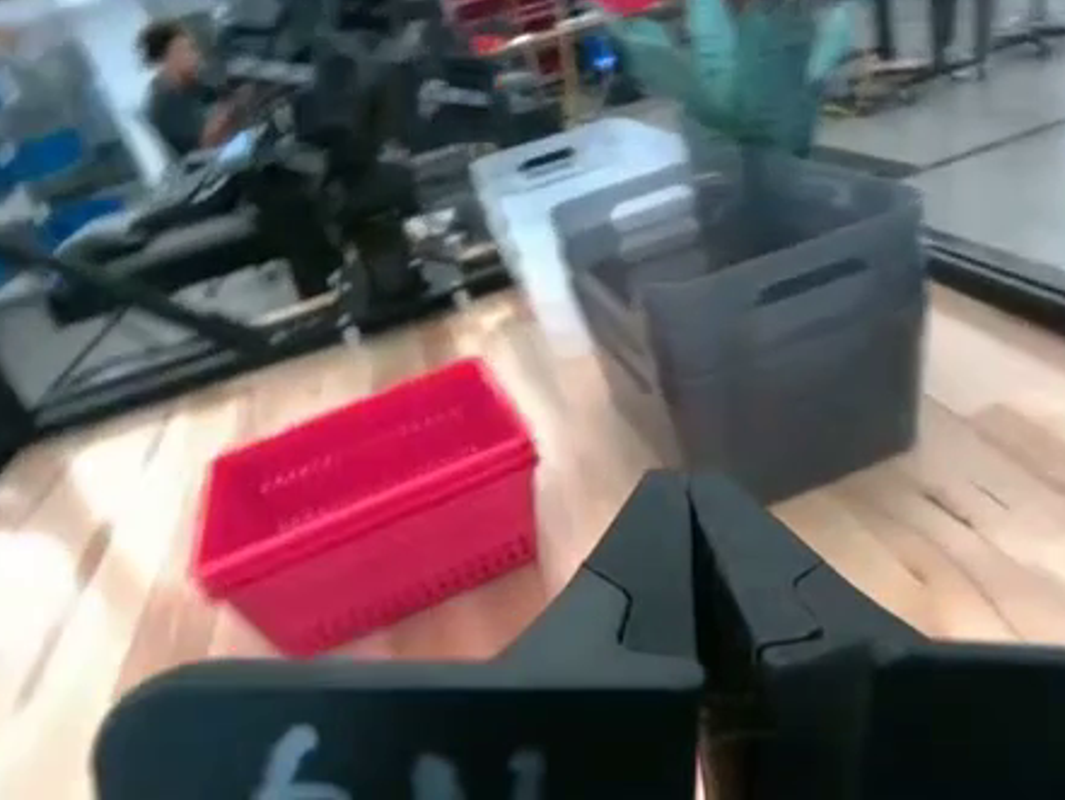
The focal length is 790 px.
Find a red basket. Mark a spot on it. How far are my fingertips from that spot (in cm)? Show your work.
Where the fingertips would meet: at (667, 502), depth ~ 10.9 cm
Red basket: at (368, 508), depth ~ 32.6 cm
Forward = object depth - fingertip depth = 32.6 - 10.9 = 21.7 cm
Right of the fingertips ~ -10.4 cm
Down from the fingertips ~ 4.0 cm
Total distance = sqrt(forward**2 + right**2 + down**2) = sqrt(21.7**2 + (-10.4)**2 + 4.0**2) = 24.4 cm
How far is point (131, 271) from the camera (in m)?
1.212
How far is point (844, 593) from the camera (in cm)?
7.0
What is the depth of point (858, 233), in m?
0.337
